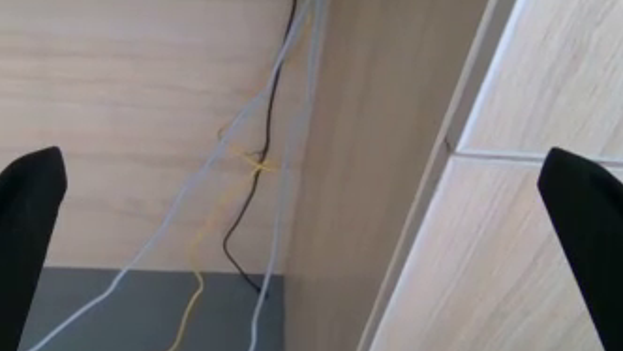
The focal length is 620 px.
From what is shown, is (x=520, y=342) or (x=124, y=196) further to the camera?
(x=124, y=196)

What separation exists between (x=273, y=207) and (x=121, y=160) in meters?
0.277

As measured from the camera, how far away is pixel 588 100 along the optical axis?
0.353 m

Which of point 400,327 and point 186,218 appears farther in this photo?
point 186,218

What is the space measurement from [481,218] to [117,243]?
90.7 centimetres

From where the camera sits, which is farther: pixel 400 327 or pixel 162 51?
pixel 162 51

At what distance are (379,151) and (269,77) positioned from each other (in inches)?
16.44

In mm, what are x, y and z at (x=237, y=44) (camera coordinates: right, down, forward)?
(-107, -185, 889)

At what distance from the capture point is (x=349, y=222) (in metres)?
0.654

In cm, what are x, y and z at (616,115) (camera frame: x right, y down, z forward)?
(16.6, -3.2, 35.6)

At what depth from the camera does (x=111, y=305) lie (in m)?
1.178

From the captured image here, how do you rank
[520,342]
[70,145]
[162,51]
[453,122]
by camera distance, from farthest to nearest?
[70,145] > [162,51] > [520,342] > [453,122]

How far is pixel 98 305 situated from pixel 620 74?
106.1cm

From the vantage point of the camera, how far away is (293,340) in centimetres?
103.0

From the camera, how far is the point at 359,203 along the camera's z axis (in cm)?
62.0

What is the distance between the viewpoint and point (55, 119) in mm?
967

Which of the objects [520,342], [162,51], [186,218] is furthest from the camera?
[186,218]

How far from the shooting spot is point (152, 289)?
120.5 cm

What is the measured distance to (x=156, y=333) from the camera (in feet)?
3.775

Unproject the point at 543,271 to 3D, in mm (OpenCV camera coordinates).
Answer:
(166, 70, 462)

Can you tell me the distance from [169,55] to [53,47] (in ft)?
0.552

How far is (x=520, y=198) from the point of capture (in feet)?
1.352

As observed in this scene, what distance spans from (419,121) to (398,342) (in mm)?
206
